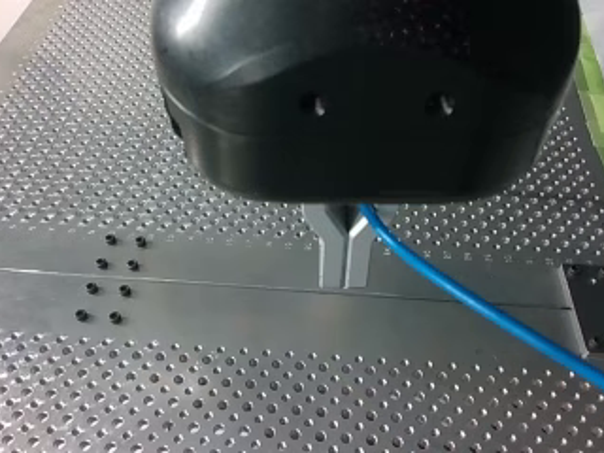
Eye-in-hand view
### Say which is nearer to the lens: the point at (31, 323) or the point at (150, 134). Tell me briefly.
The point at (31, 323) is closest.

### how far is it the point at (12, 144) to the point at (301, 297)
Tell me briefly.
Just about 39.6 centimeters.

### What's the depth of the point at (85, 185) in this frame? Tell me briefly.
Close to 62.8 centimeters.

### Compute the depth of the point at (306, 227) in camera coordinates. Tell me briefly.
Its depth is about 59.5 centimeters.

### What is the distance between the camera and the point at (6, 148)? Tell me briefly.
Approximately 66.7 centimeters.

